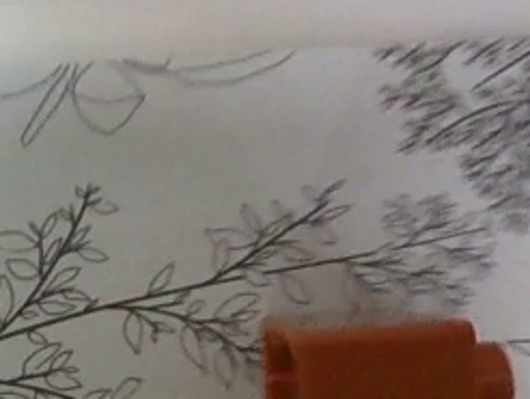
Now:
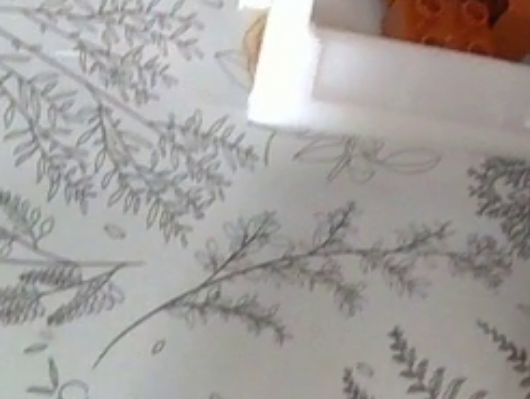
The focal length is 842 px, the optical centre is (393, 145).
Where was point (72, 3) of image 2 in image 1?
out of view
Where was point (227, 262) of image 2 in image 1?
out of view
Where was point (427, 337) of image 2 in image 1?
out of view
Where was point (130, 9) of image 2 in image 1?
out of view
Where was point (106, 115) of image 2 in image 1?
out of view
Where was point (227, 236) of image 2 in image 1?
out of view
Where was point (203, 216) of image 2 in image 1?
out of view
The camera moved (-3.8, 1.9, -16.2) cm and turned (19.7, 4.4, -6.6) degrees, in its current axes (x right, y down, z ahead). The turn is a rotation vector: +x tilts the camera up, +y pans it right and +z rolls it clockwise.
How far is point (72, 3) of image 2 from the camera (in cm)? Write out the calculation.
Match in image 1: out of view, so can't triangulate
Depth by eye ≈ 25.3 cm
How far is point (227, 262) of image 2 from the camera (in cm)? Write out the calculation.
Match in image 1: out of view, so can't triangulate
Depth by eye ≈ 23.8 cm
